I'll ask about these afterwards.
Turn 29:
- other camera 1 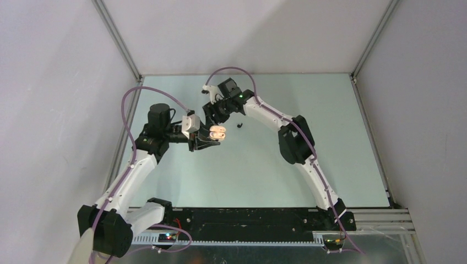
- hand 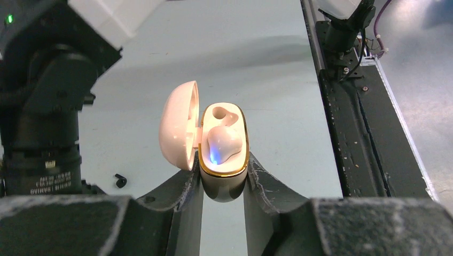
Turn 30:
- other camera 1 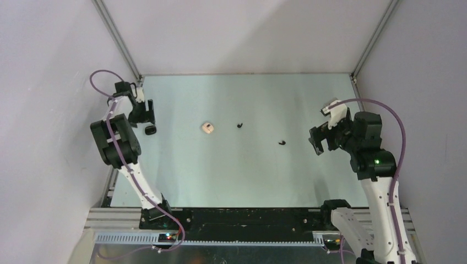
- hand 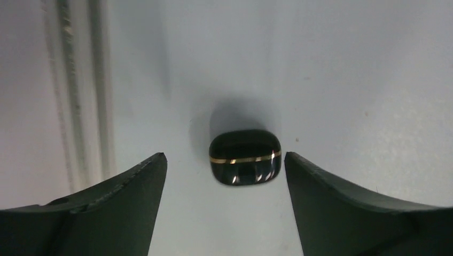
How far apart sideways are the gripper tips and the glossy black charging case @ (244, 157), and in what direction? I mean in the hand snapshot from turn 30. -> 13 millimeters right, more or less.
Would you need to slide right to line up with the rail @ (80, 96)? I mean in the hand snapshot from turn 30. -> No.
